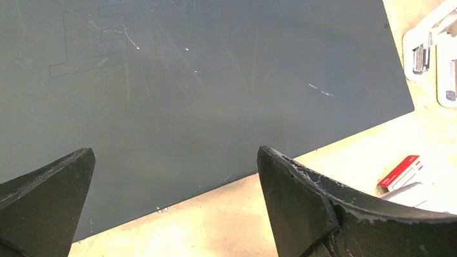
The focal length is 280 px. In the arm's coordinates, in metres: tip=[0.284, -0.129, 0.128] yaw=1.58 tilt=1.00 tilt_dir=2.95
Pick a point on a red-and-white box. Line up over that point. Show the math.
Red-and-white box: pixel (404, 175)
Spot straight below the gripper: (153, 149)
Gap right in the image ≈ 0.311 m
Gap up in the image ≈ -0.032 m
Image right, in the arm's axes = (cos(yaw), sin(yaw)) = (cos(1.58), sin(1.58)) = (-0.009, 1.000)
Image up, in the arm's axes = (-sin(yaw), cos(yaw)) = (-1.000, -0.009)
Move = gap right · image right + gap up · image up = 0.311 · (-0.009, 1.000) + (-0.032) · (-1.000, -0.009) = (0.029, 0.311) m
Target = tip + move = (0.284, -0.129) + (0.029, 0.311) = (0.313, 0.182) m
Length of the move = √(0.029² + 0.311²) = 0.312 m
Lined up to begin with (within 0.02 m)? 0.312 ≥ 0.02, so no
